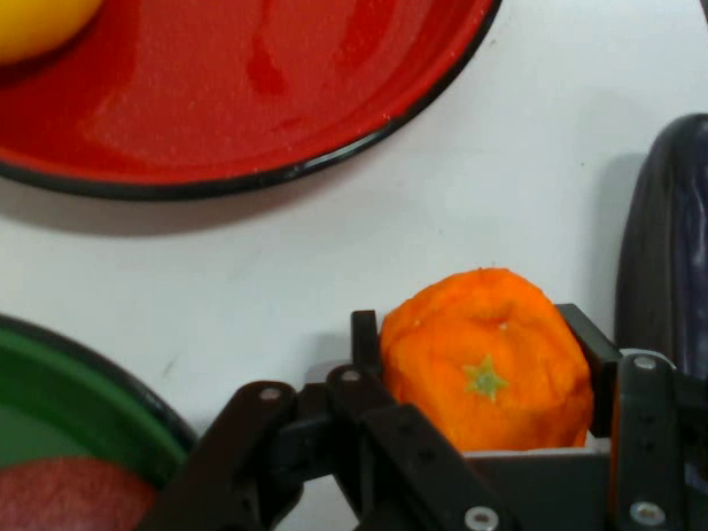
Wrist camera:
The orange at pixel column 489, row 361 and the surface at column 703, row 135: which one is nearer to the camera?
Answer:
The orange at pixel column 489, row 361.
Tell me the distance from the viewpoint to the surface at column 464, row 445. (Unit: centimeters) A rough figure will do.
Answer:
15 cm.
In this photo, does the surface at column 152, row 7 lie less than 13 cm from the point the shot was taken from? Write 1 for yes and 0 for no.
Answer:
0
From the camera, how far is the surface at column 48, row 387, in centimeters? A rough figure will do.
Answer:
19 cm.
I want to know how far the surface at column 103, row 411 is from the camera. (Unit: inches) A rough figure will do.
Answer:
8 in.
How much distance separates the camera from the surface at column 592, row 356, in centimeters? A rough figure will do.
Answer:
16 cm.
